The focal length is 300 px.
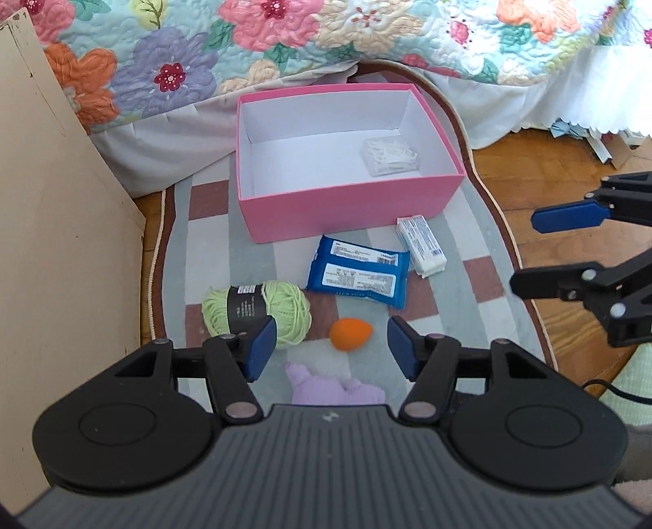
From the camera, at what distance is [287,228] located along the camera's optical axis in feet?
1.292

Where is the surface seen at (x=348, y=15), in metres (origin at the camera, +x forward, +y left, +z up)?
(0.331, -0.028, 0.327)

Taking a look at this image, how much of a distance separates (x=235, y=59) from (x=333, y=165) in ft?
0.786

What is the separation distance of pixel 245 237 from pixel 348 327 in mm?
198

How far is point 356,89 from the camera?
17.02 inches

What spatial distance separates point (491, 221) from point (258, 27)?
49.3 centimetres

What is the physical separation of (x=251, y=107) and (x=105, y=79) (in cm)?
23.3

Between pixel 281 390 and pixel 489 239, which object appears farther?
pixel 489 239

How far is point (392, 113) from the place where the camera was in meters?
0.491

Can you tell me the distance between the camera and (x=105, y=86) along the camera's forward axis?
0.905 feet

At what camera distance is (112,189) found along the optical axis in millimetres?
329

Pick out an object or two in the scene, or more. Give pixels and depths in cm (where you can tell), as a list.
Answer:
- wooden floor (542, 162): 55.2 cm
- green yarn ball (285, 313): 30.3 cm
- blue packet (359, 274): 37.8 cm
- small white packet (421, 246): 40.4 cm
- pink box (346, 207): 37.5 cm
- beige board (61, 243)

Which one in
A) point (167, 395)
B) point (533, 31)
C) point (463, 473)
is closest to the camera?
point (463, 473)

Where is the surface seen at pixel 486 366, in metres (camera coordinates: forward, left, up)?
(0.085, -0.052, -0.039)

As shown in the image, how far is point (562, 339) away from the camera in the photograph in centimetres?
36.4

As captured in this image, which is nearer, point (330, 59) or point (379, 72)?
point (330, 59)

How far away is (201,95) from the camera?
0.390 meters

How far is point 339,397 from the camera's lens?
0.977 ft
